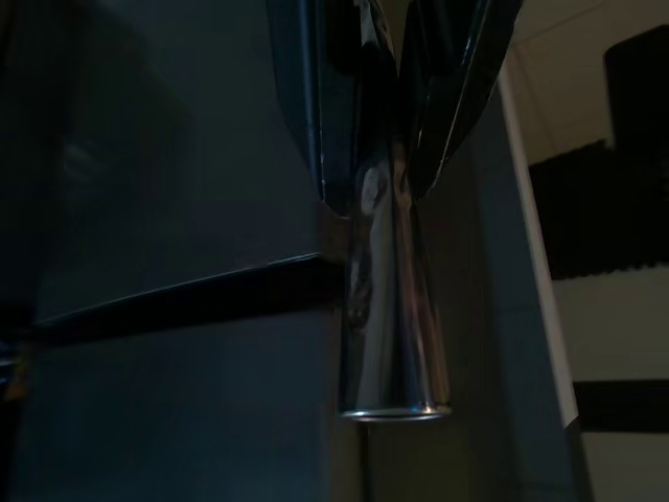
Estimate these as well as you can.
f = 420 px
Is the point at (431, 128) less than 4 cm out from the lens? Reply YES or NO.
NO
